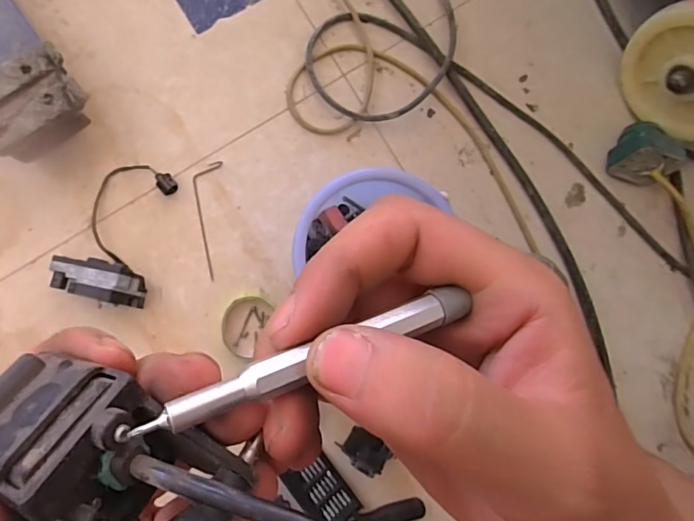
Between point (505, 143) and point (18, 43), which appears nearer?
point (18, 43)

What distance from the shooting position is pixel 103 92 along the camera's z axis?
0.629m

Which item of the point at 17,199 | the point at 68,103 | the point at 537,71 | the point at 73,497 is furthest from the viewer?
the point at 537,71

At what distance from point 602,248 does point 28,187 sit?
33.21 inches

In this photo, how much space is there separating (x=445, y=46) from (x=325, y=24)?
180mm

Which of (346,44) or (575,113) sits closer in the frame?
(346,44)

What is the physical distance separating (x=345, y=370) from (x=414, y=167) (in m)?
0.663

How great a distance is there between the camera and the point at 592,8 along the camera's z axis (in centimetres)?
79.7

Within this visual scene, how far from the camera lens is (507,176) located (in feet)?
2.476

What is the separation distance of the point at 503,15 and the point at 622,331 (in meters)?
0.510

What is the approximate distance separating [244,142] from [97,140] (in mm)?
199

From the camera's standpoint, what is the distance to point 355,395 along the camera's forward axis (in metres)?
0.106

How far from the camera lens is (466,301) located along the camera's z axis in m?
0.134

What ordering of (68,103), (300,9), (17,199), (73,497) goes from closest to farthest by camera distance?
(73,497)
(68,103)
(17,199)
(300,9)

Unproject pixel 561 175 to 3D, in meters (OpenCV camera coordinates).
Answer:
(0.320, -0.132, 0.783)

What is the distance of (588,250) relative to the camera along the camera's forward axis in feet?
2.635

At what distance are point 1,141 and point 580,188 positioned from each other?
801 millimetres

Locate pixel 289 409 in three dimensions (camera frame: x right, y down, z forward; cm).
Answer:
(-1.4, 3.4, 11.3)

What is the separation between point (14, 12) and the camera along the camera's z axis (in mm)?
529

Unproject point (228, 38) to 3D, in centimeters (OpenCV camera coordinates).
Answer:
(-17.1, -31.7, 67.2)

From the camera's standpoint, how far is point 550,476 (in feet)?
0.349

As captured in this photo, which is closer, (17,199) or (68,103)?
(68,103)

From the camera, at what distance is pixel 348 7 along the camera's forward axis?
70.6cm
